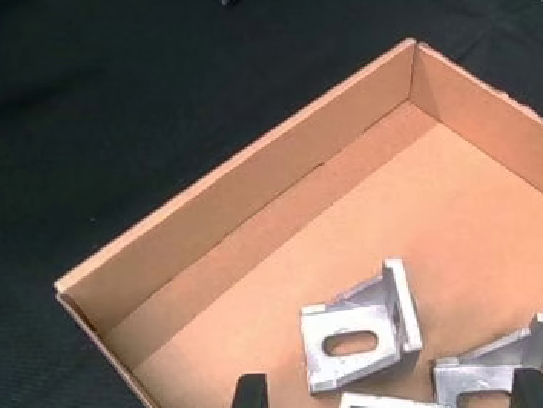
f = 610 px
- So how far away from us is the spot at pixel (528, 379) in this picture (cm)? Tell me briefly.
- Close to 14.9 cm.
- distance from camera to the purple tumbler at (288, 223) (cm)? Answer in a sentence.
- I can't answer that: there isn't a purple tumbler in the photo.
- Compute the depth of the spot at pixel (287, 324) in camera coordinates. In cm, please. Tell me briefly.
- Close to 25.4 cm.
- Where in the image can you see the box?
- (238, 212)
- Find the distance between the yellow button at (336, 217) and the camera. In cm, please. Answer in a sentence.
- I can't spot any yellow button.
